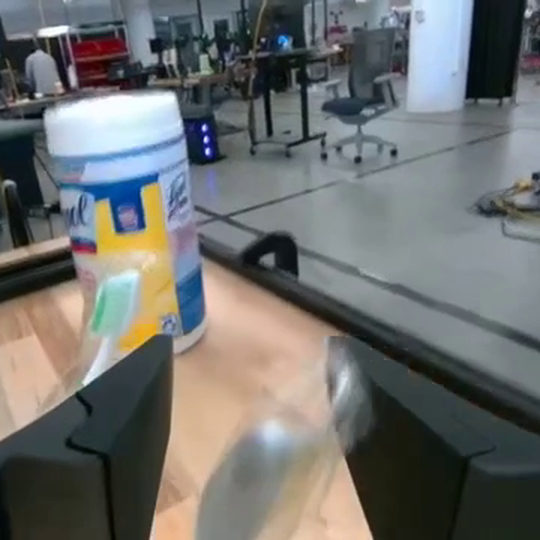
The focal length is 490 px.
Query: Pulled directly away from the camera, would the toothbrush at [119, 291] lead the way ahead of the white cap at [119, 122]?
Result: no
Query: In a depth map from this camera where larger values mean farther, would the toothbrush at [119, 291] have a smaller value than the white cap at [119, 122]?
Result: yes
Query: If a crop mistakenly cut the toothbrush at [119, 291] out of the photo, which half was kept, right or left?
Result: right
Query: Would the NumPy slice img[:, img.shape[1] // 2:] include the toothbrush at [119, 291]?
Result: no
